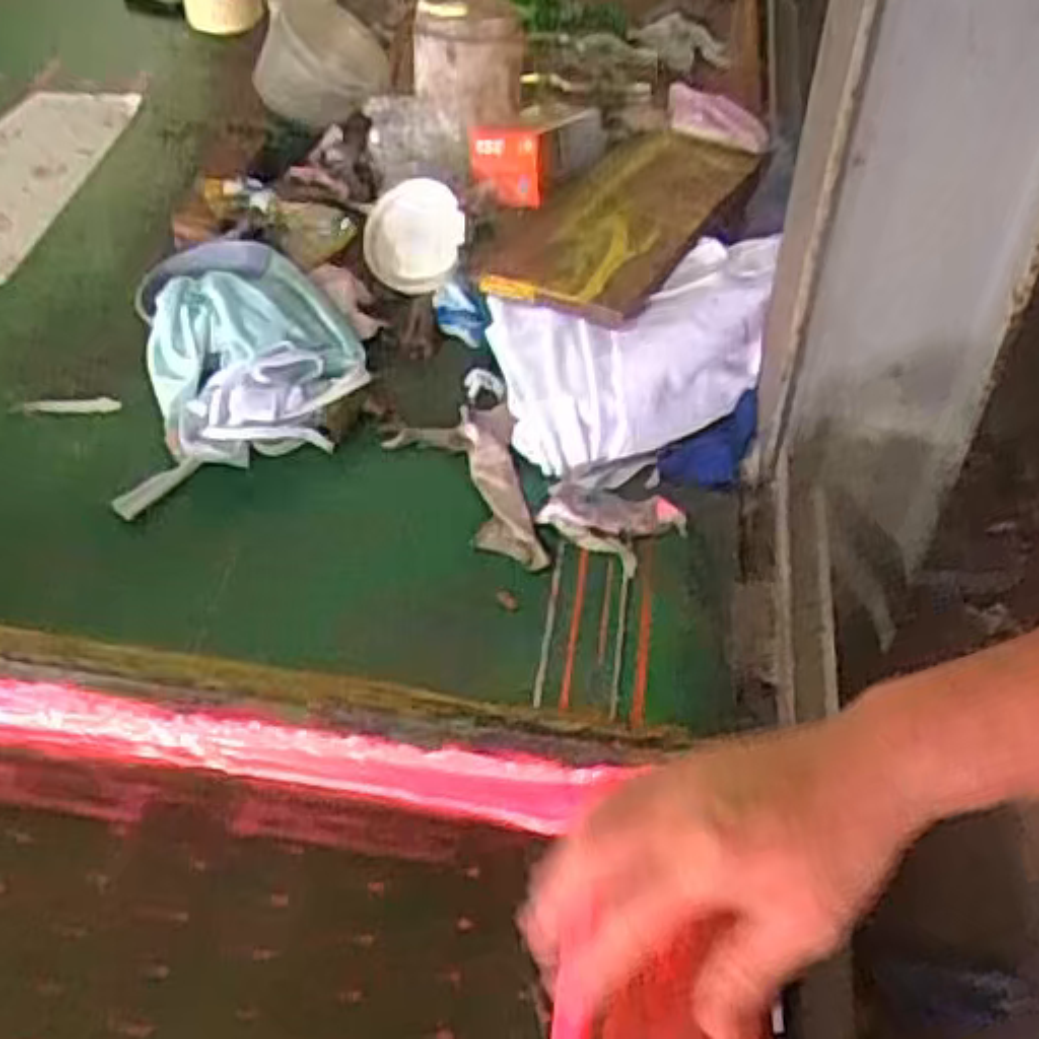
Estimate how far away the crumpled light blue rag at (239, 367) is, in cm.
89.1
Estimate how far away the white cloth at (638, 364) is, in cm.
87.8
